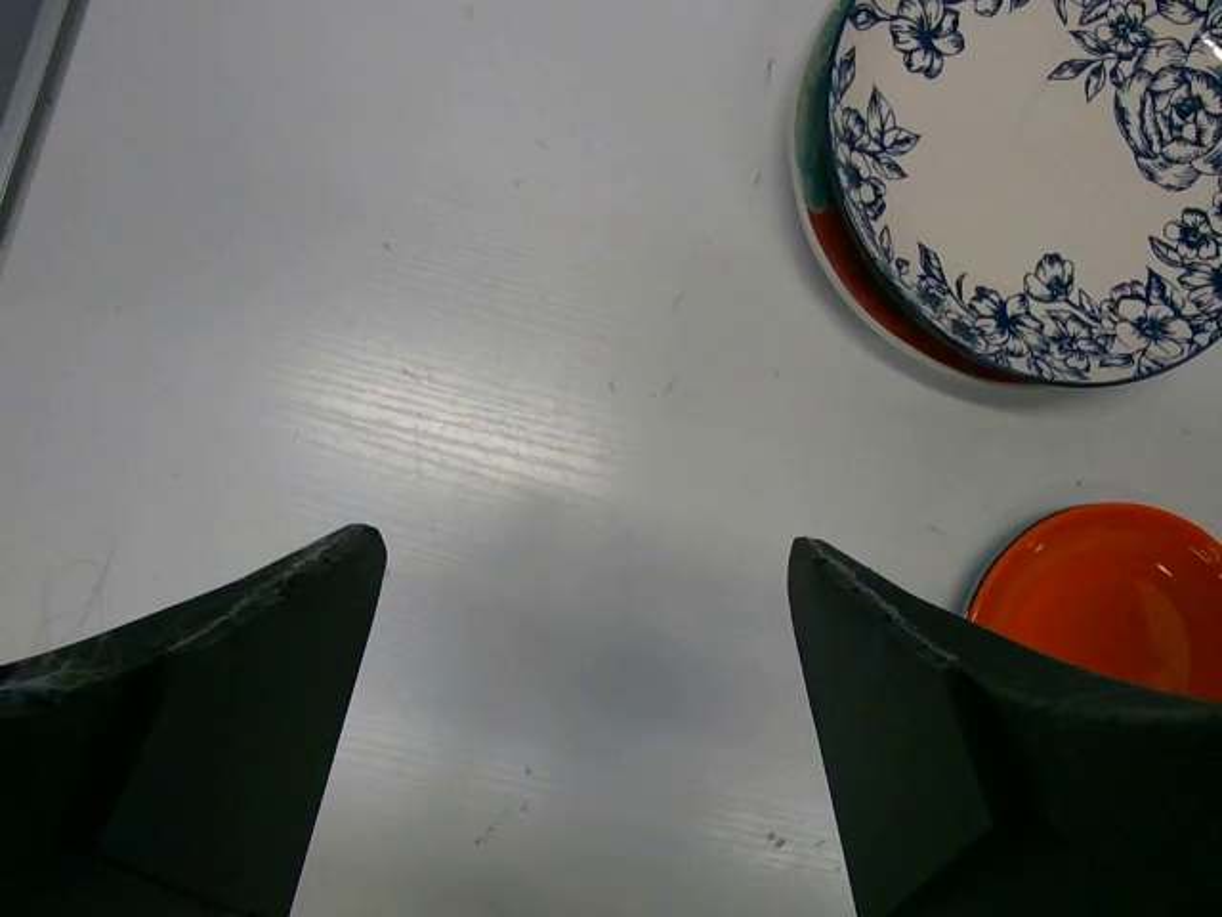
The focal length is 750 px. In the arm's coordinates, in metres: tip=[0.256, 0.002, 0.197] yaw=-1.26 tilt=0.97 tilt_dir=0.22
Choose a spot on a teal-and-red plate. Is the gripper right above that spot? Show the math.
Teal-and-red plate: pixel (854, 283)
Where the gripper would land: (546, 537)
Offset right in the picture ≈ 0.129 m
Offset up in the picture ≈ 0.110 m
Picture right, in the arm's axes = (cos(yaw), sin(yaw)) = (cos(-1.26), sin(-1.26)) = (0.306, -0.952)
Picture up, in the arm's axes = (-sin(yaw), cos(yaw)) = (0.952, 0.306)
Move = offset right · picture right + offset up · picture up = 0.129 · (0.306, -0.952) + 0.110 · (0.952, 0.306) = (0.144, -0.089) m
Target = tip + move = (0.256, 0.002) + (0.144, -0.089) = (0.400, -0.087) m
Distance to move = √(0.144² + (-0.089)²) = 0.169 m
Lined up (within 0.02 m)? 0.169 ≥ 0.02, so no
